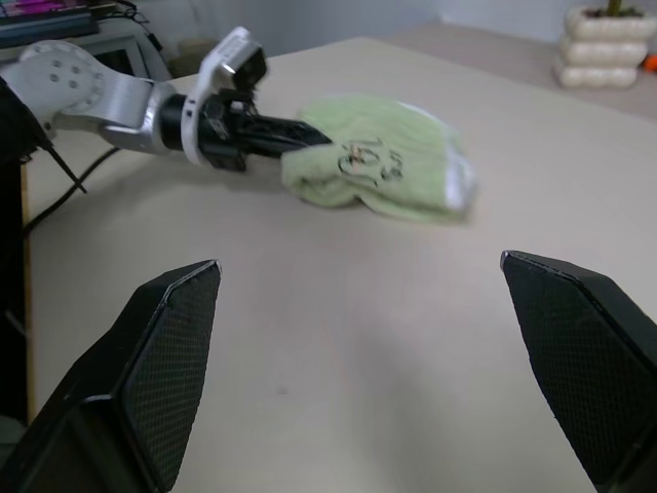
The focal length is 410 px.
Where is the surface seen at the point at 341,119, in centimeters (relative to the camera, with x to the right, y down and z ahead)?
(1.4, -10.5, 33.4)

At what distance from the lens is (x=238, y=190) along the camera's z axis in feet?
1.190

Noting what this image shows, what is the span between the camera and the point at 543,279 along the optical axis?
84mm

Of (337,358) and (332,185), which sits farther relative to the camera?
(332,185)

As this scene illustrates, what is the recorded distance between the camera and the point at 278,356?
0.730 feet

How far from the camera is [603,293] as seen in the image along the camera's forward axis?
71 mm

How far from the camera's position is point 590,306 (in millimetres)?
69

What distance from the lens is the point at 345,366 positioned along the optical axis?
214 mm

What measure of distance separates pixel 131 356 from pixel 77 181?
38.4 cm

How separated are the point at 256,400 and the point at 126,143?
23.7cm

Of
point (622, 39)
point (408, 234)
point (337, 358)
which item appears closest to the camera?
point (337, 358)

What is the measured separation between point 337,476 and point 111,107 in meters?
0.297

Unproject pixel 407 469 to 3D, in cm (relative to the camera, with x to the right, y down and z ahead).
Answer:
(3.5, 9.5, 17.0)

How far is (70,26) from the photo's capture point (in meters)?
1.162

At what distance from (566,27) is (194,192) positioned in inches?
19.90

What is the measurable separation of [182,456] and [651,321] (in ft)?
0.274

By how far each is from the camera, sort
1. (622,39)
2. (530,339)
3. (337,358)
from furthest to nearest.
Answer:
1. (622,39)
2. (337,358)
3. (530,339)

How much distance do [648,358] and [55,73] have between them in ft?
1.162

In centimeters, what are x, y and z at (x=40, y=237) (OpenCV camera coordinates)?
(-23.9, -0.7, 33.5)

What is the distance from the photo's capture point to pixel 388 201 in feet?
1.034

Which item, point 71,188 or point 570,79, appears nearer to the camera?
point 71,188

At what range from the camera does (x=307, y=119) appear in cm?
34.4

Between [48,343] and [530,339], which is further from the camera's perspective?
[48,343]
